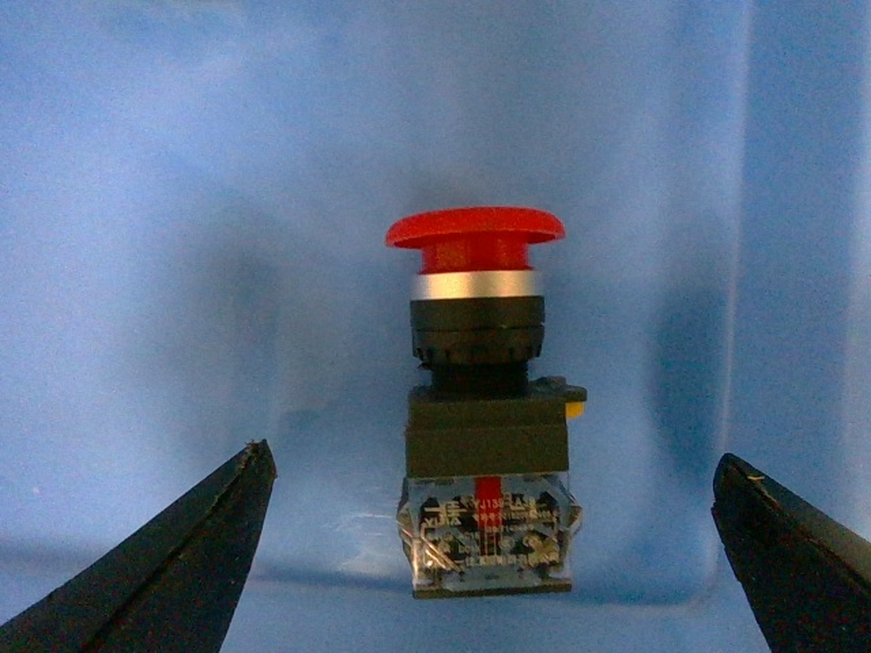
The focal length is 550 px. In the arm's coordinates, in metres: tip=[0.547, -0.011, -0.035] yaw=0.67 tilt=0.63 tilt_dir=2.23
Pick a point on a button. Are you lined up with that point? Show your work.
Button: at (481, 410)
Spot straight below the gripper: (480, 446)
Error right in the image ~ 0.001 m
Error up in the image ~ 0.007 m
Image right, in the arm's axes = (cos(yaw), sin(yaw)) = (cos(0.67), sin(0.67)) = (0.784, 0.621)
Image up, in the arm's axes = (-sin(yaw), cos(yaw)) = (-0.621, 0.784)
Move = error right * image right + error up * image up = 0.001 * (0.784, 0.621) + 0.007 * (-0.621, 0.784) = (-0.004, 0.006) m
Goal = tip + move = (0.547, -0.011) + (-0.004, 0.006) = (0.543, -0.005) m
Distance to move = sqrt((-0.004)**2 + 0.006**2) = 0.007 m
Lined up (within 0.02 m)? 0.007 < 0.02, so yes
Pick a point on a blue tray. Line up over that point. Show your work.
Blue tray: at (203, 204)
Spot straight below the gripper: (480, 446)
Error right in the image ~ -0.069 m
Error up in the image ~ 0.057 m
Image right, in the arm's axes = (cos(yaw), sin(yaw)) = (cos(0.67), sin(0.67)) = (0.784, 0.621)
Image up, in the arm's axes = (-sin(yaw), cos(yaw)) = (-0.621, 0.784)
Move = error right * image right + error up * image up = -0.069 * (0.784, 0.621) + 0.057 * (-0.621, 0.784) = (-0.089, 0.002) m
Goal = tip + move = (0.547, -0.011) + (-0.089, 0.002) = (0.458, -0.009) m
Distance to move = sqrt((-0.089)**2 + 0.002**2) = 0.089 m
Lined up before moving (within 0.02 m)? 0.089 >= 0.02, so no
